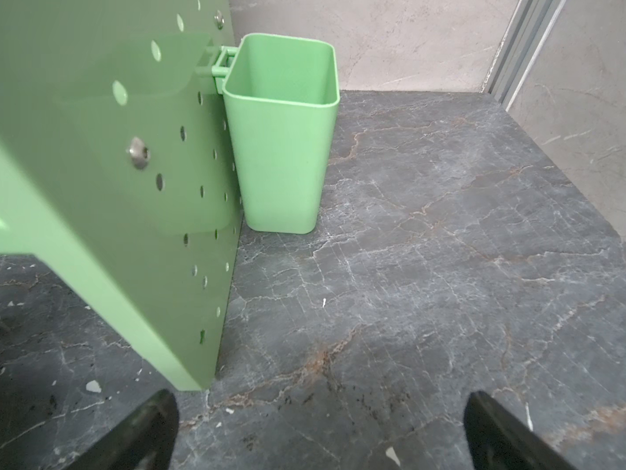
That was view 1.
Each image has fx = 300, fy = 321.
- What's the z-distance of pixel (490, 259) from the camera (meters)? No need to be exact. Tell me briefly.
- 0.23m.
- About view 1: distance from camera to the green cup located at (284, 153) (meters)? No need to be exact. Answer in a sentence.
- It's about 0.18m away.
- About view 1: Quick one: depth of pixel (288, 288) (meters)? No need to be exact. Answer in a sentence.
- Its depth is about 0.21m.
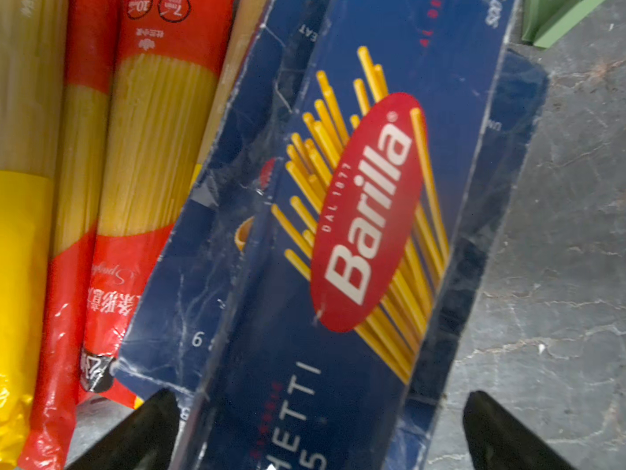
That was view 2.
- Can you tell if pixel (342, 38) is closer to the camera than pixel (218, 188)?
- Yes.
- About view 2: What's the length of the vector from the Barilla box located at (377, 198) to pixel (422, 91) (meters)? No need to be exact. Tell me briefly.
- 0.04m
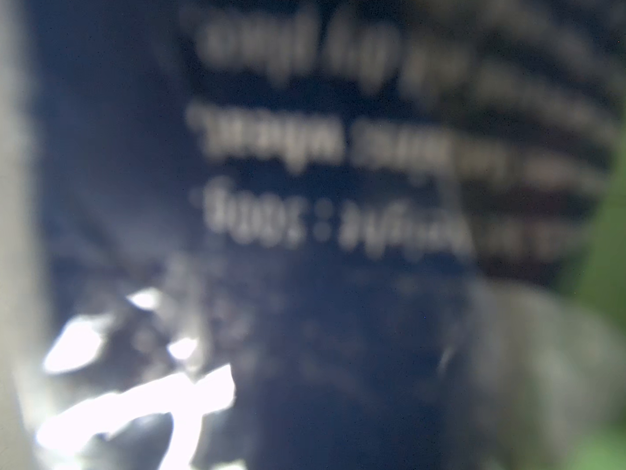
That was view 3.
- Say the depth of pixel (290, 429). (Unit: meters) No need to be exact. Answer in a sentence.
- It's roughly 0.11m from the lens.
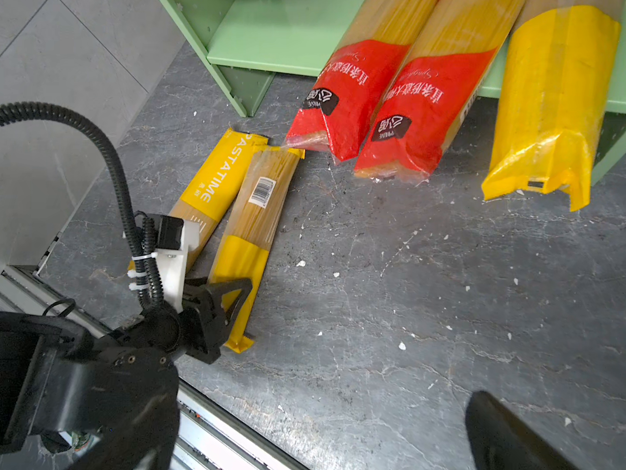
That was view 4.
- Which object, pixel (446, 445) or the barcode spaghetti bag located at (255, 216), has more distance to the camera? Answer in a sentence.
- My answer is the barcode spaghetti bag located at (255, 216).
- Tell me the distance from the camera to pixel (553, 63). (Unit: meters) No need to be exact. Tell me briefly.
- Somewhere near 0.22m.
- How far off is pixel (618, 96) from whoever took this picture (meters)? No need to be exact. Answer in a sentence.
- The camera is 0.23m from pixel (618, 96).
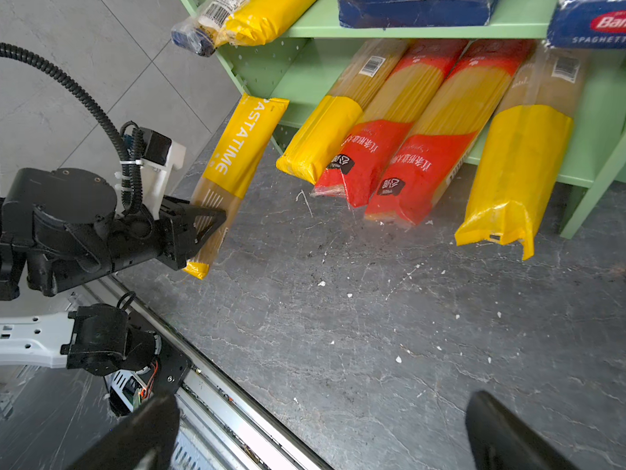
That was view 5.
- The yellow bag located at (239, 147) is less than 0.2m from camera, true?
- No.
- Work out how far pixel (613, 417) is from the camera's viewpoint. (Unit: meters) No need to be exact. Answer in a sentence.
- I'd estimate 0.30m.
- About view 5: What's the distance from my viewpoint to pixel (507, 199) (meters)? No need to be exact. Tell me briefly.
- Maybe 0.27m.
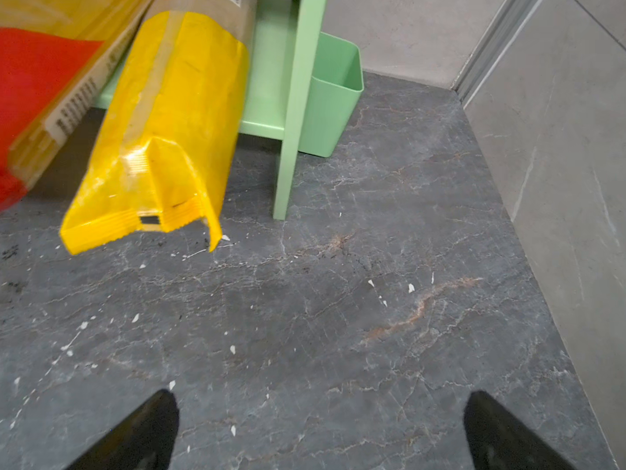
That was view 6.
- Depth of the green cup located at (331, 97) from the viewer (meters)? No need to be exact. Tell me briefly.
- Depth: 0.31m.
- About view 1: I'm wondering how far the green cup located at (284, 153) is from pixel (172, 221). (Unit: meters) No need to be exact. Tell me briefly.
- Roughly 0.08m.
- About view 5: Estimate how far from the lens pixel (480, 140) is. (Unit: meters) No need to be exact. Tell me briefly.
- Roughly 0.35m from the viewpoint.
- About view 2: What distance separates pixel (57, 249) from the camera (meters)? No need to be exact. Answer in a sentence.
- Pixel (57, 249) sits about 0.18m away.
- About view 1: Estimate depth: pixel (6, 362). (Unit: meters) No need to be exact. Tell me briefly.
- Depth: 0.17m.
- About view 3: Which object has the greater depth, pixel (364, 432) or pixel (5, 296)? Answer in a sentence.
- I'd go with pixel (5, 296).
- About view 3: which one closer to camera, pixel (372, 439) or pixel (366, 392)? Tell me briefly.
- Going with pixel (366, 392).
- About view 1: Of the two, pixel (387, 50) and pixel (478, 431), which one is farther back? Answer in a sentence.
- Pixel (387, 50) lies farther out.
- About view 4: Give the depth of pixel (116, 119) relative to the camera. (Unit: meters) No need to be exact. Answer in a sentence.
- Its depth is about 0.66m.
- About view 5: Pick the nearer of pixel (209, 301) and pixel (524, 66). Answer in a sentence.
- Pixel (524, 66) is closer.
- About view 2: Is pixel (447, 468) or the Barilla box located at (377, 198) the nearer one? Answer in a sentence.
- The Barilla box located at (377, 198) is closer to the camera.
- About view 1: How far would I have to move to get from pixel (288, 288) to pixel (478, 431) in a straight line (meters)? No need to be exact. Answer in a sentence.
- They're about 0.14m apart.
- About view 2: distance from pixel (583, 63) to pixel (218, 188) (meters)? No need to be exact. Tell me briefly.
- 0.31m or so.
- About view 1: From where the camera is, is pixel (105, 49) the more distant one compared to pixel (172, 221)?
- No.
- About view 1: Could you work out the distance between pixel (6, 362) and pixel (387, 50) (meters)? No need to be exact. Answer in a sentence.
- That's roughly 0.47m.
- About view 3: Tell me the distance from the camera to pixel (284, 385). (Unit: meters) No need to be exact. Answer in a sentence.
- I'd say 0.11m.
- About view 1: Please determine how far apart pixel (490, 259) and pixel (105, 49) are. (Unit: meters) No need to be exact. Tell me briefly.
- Best guess: 0.25m.
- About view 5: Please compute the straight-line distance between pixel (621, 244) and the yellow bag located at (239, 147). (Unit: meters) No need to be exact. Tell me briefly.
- roughly 0.52m
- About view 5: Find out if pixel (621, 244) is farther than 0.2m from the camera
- Yes.
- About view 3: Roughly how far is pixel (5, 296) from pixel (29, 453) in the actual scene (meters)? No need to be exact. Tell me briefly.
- Close to 0.29m.
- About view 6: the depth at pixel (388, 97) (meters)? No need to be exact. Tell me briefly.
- Roughly 0.49m.
